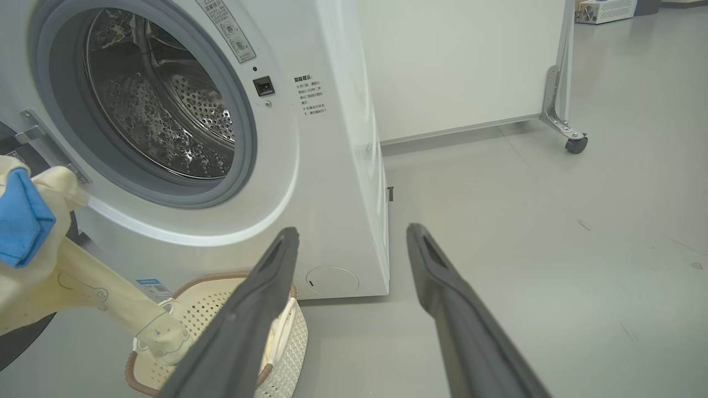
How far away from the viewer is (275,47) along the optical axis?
304 millimetres

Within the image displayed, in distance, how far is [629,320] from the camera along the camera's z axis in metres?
0.451

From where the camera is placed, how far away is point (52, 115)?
39.8cm

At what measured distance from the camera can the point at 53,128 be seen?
41.7cm

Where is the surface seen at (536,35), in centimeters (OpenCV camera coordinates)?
(56.4, -49.6, 82.2)

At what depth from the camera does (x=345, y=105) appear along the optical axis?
1.141ft

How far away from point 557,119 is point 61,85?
125.5 centimetres

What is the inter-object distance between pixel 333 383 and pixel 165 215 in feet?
1.438

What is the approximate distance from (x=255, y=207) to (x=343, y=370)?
13.31 inches

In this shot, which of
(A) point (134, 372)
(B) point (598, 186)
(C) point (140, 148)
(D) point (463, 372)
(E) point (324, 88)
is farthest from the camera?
(B) point (598, 186)

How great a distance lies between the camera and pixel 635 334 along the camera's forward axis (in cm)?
43.2

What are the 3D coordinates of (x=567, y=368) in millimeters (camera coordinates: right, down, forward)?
(344, 274, 422)

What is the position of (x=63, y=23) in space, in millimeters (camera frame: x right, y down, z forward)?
(-359, -217, 319)

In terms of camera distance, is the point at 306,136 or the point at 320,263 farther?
the point at 320,263

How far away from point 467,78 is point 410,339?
81.2 cm

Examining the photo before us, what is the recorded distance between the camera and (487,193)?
0.797 meters

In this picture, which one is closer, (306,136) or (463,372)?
(463,372)

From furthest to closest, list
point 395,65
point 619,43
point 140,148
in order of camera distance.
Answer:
point 619,43
point 395,65
point 140,148

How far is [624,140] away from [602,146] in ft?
0.256

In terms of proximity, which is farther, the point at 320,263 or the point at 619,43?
the point at 619,43

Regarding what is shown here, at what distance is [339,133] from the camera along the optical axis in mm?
358

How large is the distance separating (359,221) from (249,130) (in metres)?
0.214

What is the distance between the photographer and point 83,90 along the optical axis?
42.7 centimetres
